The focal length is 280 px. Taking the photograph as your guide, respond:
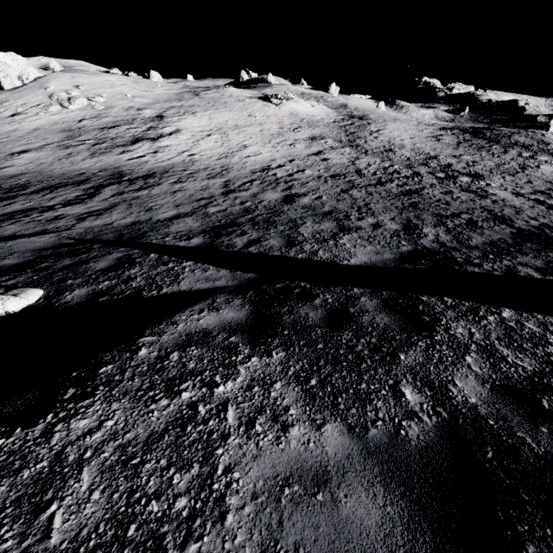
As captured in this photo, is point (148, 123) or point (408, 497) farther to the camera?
point (148, 123)

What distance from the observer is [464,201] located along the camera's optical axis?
12008 millimetres

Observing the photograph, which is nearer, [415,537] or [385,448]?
[415,537]

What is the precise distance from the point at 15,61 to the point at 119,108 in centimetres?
1523

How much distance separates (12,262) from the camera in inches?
246

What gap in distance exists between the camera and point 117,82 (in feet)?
107

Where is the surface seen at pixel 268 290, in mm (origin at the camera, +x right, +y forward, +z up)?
(-149, 5031, -259)

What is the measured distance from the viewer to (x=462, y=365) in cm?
296

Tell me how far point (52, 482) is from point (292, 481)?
4.71 feet

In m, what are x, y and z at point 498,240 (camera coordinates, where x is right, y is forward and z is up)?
(6.31, 7.84, 1.02)

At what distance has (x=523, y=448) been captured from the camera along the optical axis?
80.2 inches

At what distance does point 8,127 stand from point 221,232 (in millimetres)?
26571

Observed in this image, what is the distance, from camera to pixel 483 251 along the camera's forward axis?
7.09 metres

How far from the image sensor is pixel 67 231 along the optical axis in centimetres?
898

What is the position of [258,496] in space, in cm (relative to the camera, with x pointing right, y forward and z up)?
(-11, 166, -132)

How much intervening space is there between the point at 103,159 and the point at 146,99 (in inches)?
725

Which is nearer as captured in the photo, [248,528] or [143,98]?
[248,528]

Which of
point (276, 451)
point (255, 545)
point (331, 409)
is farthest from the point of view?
point (331, 409)

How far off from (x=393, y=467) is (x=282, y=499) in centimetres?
81

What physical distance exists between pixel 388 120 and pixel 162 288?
145 ft

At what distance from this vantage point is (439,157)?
2289 centimetres

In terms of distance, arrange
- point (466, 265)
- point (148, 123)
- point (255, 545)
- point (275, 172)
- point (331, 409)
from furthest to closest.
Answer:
point (148, 123) → point (275, 172) → point (466, 265) → point (331, 409) → point (255, 545)

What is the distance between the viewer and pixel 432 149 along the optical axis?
2564cm
